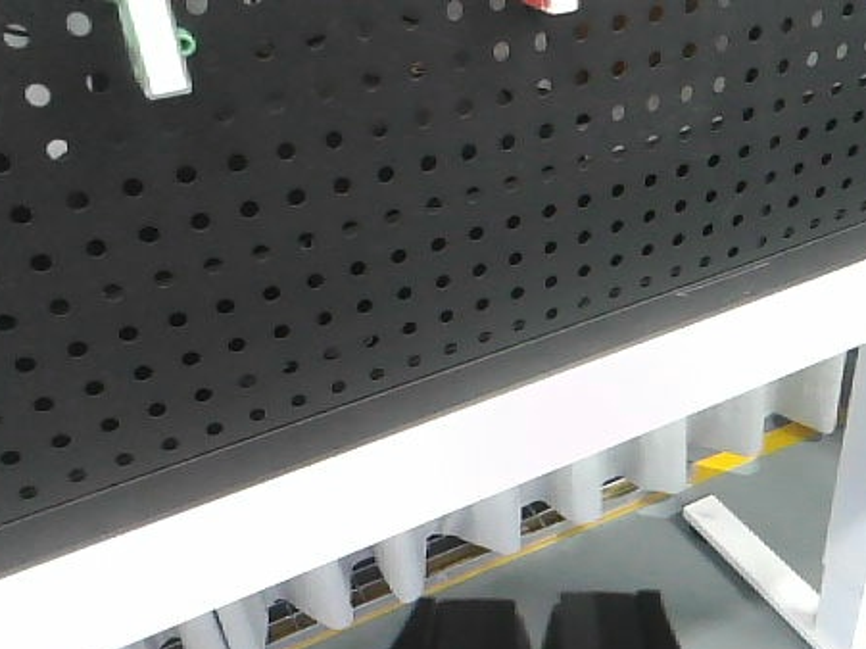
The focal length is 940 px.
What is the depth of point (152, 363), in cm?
31.4
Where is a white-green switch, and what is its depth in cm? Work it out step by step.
Position in the image: (154, 47)
Endpoints: (127, 53), (177, 41)
Span in pixels = √((177 - 127)² + (53 - 41)²) = 51 px
Real span ≈ 1.3 cm
Distance = focal length · real span / span in pixels = 940 · 1.3 / 51 = 24.0 cm
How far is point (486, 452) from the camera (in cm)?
38.9
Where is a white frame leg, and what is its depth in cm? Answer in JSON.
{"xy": [865, 521], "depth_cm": 111.1}
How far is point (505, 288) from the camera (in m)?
0.367
